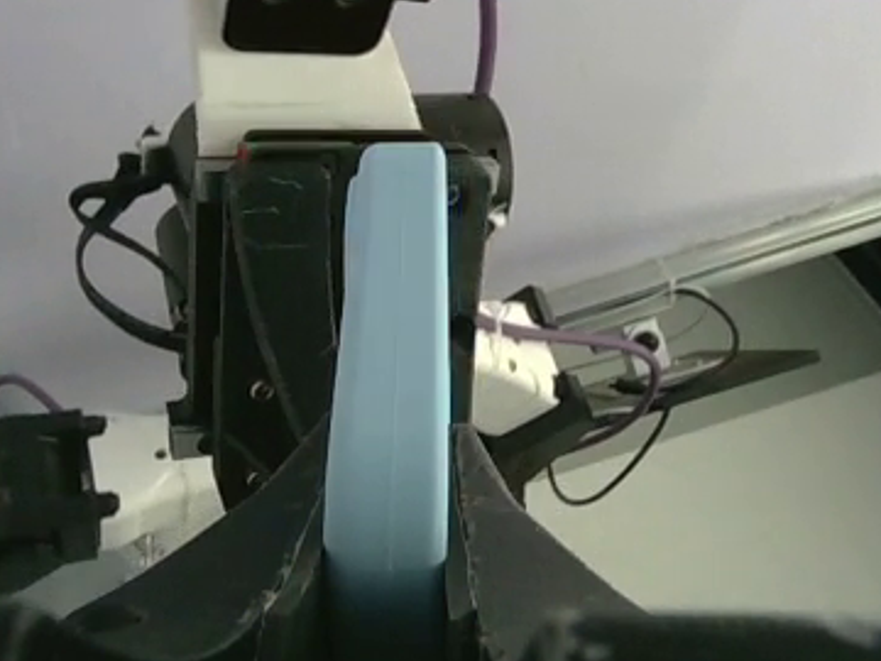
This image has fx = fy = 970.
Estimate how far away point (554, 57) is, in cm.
78.8
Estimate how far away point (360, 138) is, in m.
0.242
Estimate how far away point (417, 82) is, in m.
0.778
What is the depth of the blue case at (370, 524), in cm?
9.5
